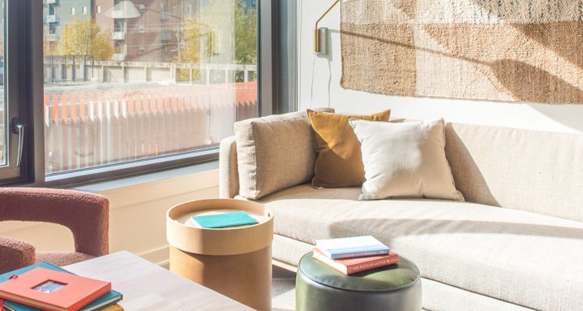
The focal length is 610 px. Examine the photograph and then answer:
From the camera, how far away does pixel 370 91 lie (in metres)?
3.75

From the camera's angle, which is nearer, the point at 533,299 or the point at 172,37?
the point at 533,299

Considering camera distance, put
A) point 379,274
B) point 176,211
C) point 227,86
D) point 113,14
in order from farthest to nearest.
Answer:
point 227,86 → point 113,14 → point 176,211 → point 379,274

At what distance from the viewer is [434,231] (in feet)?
8.46

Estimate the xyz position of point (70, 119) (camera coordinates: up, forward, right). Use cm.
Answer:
(18, 299, -113)

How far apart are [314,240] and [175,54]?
145 cm

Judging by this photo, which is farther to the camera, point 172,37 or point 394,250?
point 172,37

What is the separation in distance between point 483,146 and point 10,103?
89.3 inches

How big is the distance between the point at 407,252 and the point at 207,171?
1.40 metres

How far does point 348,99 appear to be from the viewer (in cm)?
387

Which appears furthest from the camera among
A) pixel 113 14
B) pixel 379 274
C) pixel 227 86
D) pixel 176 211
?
pixel 227 86

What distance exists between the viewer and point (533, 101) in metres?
3.24

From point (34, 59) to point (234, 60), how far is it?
1.50 m

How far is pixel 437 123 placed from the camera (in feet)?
10.4

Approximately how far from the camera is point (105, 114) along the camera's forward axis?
3.17 meters

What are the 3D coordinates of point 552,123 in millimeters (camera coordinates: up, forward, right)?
(168, 3214, 1261)

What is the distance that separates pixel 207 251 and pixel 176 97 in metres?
1.60

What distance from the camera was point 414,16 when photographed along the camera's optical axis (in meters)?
3.53

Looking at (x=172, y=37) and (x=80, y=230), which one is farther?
(x=172, y=37)

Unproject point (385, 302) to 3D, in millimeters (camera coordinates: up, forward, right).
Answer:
(-439, 1932, 273)

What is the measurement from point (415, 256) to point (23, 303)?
1.64 m

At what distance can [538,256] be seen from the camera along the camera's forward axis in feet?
7.66

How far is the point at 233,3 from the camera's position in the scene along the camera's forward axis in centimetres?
392
